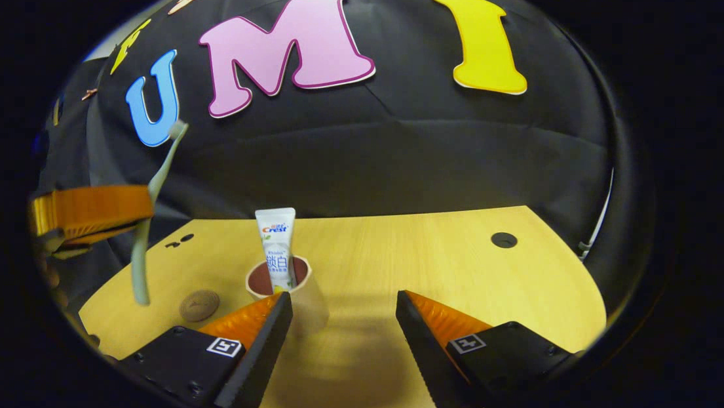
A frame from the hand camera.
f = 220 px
What depth does the camera see the surface at (253, 283) at? Tell me briefly. About 8 inches.
Is distance camera to the surface at (370, 346) smaller than 20 inches? Yes or no? Yes.
For this image, is the surface at (461, 134) less than 30 inches away from the camera? Yes or no? Yes.
Please determine whether the surface at (500, 293) is closer to the camera than the surface at (400, 158). Yes or no? Yes.
